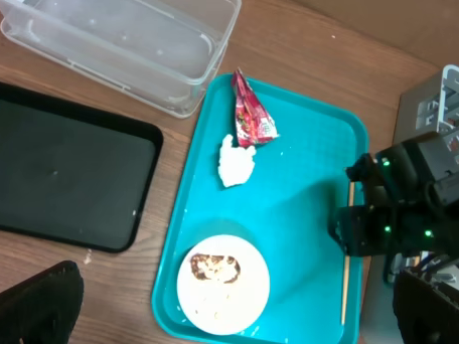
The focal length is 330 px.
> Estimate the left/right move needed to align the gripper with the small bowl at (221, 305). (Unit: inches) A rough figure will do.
left by 1 in
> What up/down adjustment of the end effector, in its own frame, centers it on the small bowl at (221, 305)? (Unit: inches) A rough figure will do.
down by 11 in
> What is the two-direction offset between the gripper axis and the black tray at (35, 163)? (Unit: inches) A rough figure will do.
left by 11 in; down by 5 in
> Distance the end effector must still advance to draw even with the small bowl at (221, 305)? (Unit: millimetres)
about 237 mm
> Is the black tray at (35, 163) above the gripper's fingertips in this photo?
yes
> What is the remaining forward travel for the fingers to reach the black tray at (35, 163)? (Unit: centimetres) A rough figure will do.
about 33 cm
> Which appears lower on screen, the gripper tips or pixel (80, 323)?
pixel (80, 323)
